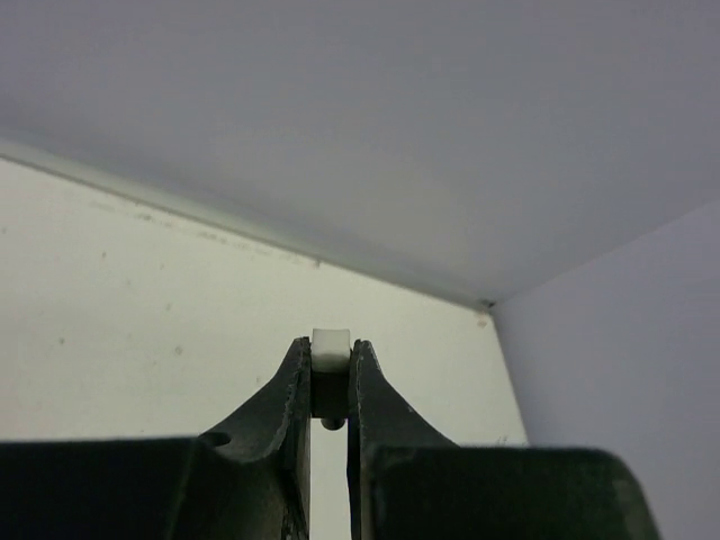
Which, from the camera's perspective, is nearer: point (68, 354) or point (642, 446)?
point (68, 354)

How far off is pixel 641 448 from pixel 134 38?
0.869 meters

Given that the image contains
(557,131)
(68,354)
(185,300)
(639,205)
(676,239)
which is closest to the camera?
(68,354)

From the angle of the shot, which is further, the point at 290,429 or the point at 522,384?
the point at 522,384

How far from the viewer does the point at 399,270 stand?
0.749 m

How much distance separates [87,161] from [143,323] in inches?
7.40

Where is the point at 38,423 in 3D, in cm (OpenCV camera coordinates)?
(-24.9, 11.4, 32.9)

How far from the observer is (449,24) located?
388 millimetres

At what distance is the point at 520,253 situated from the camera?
78.2 centimetres

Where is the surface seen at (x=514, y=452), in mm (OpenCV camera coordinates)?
(11, 14, 34)

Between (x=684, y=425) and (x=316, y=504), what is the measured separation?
0.586 m

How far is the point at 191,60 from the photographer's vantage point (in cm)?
38.4

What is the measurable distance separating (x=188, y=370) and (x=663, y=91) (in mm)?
596

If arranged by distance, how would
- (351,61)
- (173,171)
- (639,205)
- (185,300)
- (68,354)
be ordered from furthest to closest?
(639,205), (173,171), (185,300), (351,61), (68,354)

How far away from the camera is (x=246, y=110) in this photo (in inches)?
17.23

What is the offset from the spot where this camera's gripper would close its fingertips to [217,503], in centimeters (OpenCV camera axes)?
(-0.7, -0.1, -10.4)

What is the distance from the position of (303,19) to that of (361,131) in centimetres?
13.7

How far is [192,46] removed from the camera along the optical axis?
37.4 centimetres

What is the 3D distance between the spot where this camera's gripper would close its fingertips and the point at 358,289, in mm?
508

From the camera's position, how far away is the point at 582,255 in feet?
2.700

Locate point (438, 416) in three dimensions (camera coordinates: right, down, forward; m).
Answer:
(0.105, 0.212, 0.649)

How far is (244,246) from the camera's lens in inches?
21.45

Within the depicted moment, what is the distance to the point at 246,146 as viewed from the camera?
1.569 feet

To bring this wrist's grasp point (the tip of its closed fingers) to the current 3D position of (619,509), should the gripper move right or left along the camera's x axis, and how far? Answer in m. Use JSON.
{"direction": "right", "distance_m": 0.026}

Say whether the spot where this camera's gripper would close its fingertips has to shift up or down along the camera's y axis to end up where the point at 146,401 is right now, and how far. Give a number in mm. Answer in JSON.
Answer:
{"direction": "down", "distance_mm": 89}

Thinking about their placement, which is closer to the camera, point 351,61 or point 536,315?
point 351,61

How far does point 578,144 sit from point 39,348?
0.612 meters
